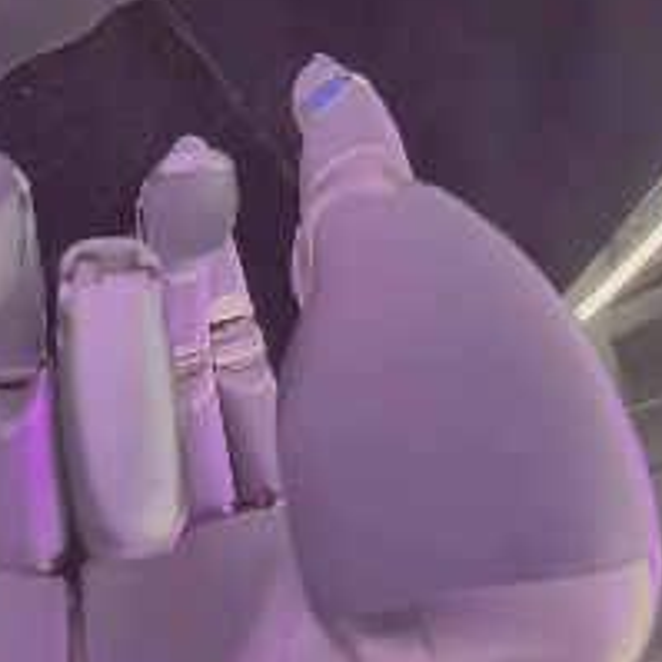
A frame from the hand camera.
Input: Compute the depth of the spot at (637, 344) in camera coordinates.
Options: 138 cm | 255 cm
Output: 255 cm
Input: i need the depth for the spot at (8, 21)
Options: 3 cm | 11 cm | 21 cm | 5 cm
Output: 21 cm
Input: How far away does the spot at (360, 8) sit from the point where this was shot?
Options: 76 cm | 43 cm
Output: 76 cm
